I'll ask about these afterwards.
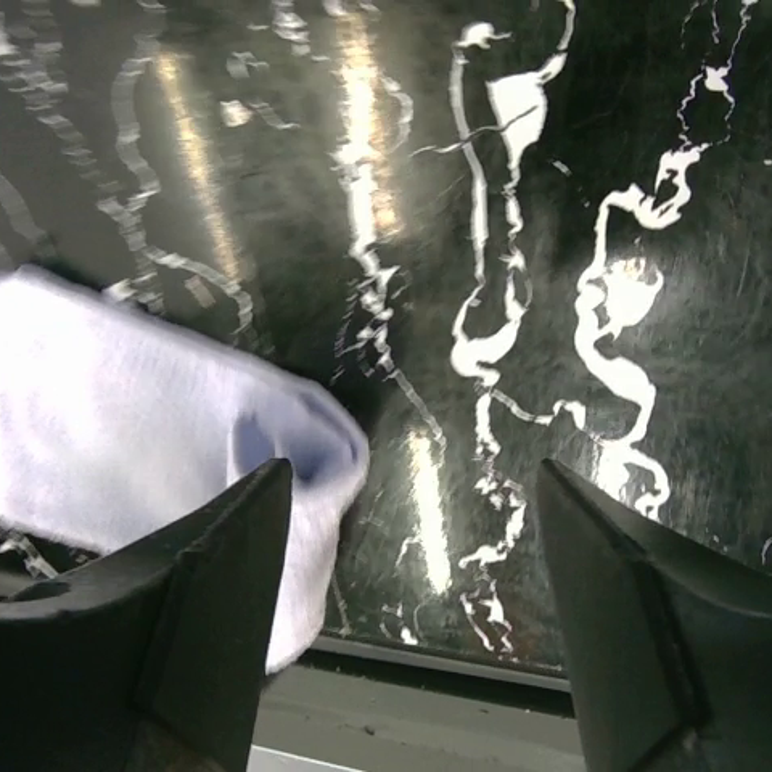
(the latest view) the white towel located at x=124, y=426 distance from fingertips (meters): 0.16
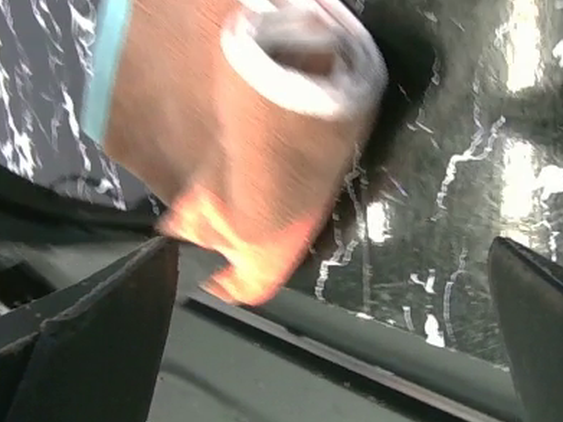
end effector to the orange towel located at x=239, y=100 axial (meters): 0.06
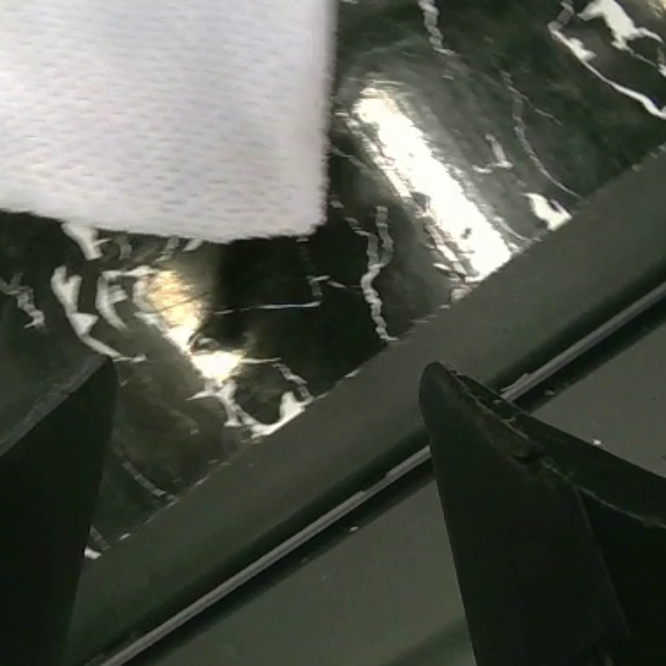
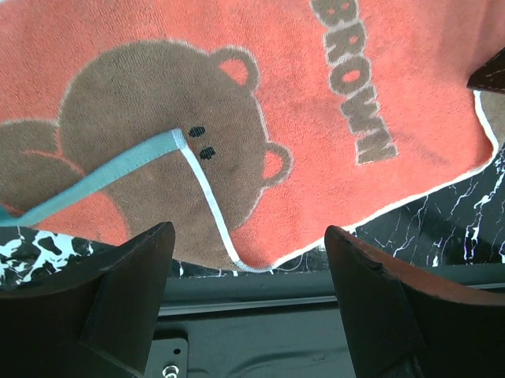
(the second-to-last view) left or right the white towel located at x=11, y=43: left
